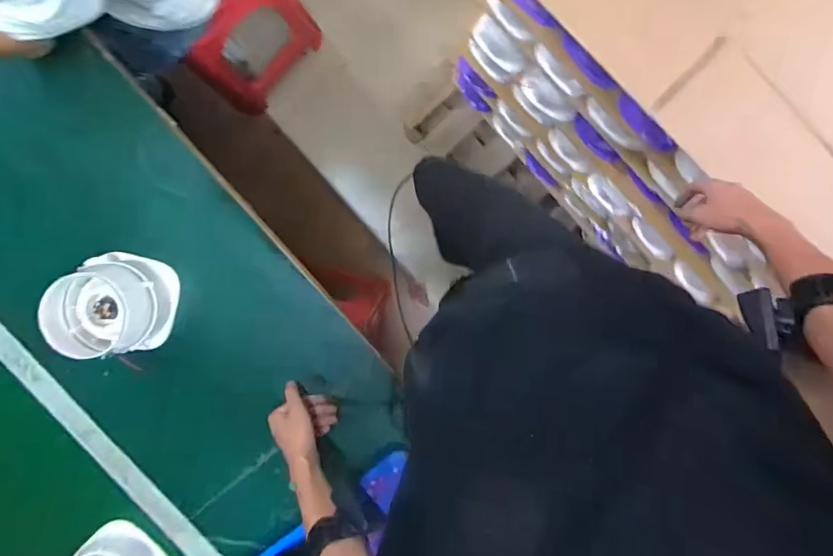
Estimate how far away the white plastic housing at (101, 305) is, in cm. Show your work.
Edge pixels: (38, 305), (178, 305)
Actual size: about 20.1 cm
Size in the image = 178 - 38 = 140 px
Focal length: about 450 px
Depth = focal length * actual size / size in the image = 450 * 20.1 / 140 = 64.6 cm
